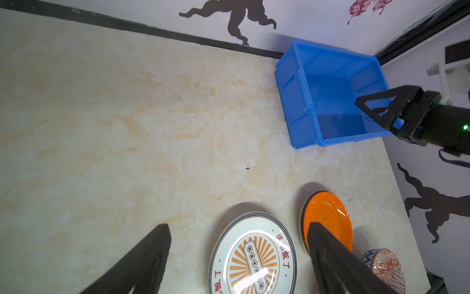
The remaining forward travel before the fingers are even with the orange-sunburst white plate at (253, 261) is 13 cm.
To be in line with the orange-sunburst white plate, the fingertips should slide 3 cm right.
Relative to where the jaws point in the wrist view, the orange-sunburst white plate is 26 cm down.
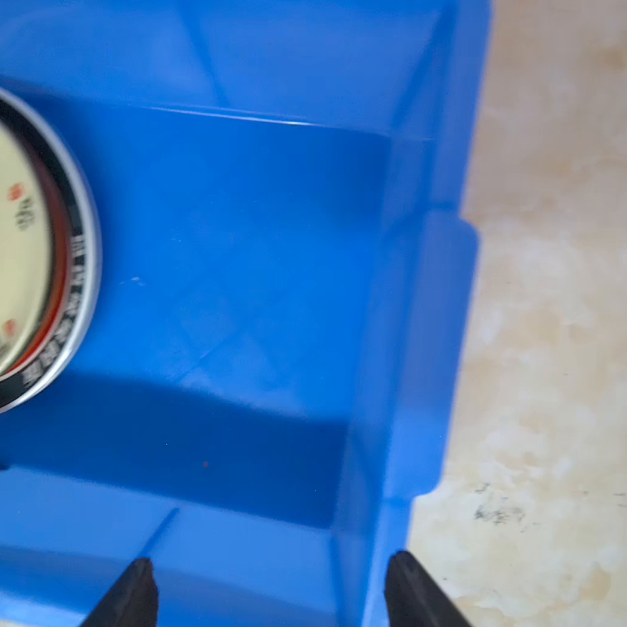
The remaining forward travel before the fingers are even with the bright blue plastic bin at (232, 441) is 13 cm.
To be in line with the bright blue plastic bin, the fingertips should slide 2 cm left.
